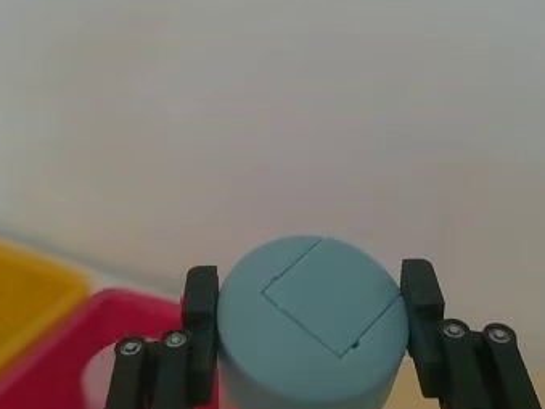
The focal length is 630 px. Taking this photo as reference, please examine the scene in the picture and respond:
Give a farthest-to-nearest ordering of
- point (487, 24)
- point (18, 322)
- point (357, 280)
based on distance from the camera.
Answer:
point (18, 322), point (487, 24), point (357, 280)

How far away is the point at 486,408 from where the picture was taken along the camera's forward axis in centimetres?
13.6

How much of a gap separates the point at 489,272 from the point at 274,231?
0.501 feet

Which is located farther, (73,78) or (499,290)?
(73,78)

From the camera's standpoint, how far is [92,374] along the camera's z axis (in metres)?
0.34

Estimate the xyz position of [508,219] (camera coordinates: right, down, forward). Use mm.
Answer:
(148, 9, 394)

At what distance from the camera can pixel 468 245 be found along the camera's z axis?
1.353 ft

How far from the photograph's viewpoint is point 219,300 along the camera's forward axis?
163mm

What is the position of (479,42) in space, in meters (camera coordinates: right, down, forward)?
(0.118, -0.092, 0.350)

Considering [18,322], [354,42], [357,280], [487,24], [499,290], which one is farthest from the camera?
[18,322]

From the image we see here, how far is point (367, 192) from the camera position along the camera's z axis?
0.42m

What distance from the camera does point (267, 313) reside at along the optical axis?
16.0cm

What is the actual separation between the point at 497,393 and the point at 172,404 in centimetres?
7.1

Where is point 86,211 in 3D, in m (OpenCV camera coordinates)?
(-0.157, 0.005, 0.539)

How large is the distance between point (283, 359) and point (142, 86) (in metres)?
0.34

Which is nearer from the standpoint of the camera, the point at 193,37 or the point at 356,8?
the point at 356,8

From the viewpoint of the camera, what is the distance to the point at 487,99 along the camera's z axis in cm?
36.3

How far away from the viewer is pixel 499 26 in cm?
34.1

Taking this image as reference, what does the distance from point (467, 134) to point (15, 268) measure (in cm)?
31.2

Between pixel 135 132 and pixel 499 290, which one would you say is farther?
pixel 135 132

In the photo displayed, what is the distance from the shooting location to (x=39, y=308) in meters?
0.44

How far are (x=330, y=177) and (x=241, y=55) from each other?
0.334ft

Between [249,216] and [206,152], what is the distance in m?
0.06
